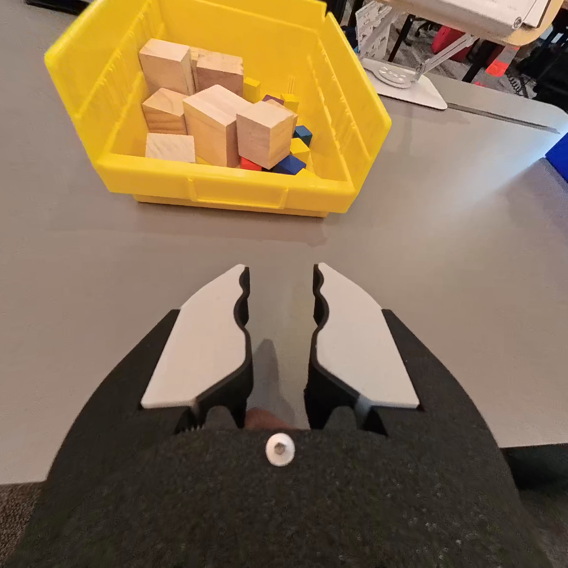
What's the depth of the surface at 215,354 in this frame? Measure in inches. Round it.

3 in

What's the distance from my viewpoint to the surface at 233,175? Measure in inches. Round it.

7 in

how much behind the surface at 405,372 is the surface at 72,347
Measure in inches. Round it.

3 in

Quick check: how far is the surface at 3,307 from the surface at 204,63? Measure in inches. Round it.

12 in

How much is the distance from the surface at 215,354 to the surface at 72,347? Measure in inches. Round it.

6 in

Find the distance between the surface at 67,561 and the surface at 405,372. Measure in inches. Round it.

3 in

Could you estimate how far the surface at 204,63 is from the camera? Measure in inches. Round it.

10 in

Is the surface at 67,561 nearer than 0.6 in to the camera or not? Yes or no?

no

